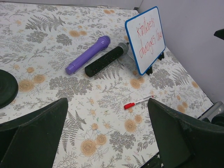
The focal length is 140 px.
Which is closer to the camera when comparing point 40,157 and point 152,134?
point 40,157

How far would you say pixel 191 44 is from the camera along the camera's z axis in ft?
2.345

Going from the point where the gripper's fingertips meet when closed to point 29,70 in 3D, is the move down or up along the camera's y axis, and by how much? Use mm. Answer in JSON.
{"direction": "up", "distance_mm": 61}

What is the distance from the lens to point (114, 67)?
0.537 m

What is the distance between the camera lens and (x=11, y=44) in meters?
0.421

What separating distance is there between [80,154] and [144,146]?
7.56 inches

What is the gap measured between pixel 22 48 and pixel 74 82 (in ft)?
0.638

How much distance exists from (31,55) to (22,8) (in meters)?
0.231

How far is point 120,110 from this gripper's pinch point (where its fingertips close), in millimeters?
306

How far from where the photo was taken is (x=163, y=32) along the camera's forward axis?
81.9cm

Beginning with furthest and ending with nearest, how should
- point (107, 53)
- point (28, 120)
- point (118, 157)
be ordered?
point (107, 53)
point (118, 157)
point (28, 120)

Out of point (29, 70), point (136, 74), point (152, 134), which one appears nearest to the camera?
point (29, 70)

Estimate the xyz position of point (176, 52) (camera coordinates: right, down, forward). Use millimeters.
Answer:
(388, -191, 790)

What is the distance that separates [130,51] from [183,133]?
1.894 feet

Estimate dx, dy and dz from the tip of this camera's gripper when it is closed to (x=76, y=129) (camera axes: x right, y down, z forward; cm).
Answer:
(-8.5, 9.8, 21.6)

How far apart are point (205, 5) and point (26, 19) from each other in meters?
0.769

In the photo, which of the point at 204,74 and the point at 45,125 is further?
the point at 204,74

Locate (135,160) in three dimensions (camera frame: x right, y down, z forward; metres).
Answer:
(0.073, 0.209, 0.380)

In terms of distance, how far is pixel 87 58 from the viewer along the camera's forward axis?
47.4 centimetres

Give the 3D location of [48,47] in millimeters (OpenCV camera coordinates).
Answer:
(-210, -129, 468)

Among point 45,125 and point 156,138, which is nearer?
point 45,125

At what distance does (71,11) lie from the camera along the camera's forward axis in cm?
62.0

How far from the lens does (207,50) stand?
0.663 meters

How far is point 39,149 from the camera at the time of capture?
0.300 feet

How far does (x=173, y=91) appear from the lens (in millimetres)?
596

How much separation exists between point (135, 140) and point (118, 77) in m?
0.228

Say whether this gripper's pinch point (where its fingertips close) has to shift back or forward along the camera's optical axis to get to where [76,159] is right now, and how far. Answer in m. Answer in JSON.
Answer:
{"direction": "forward", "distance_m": 0.178}
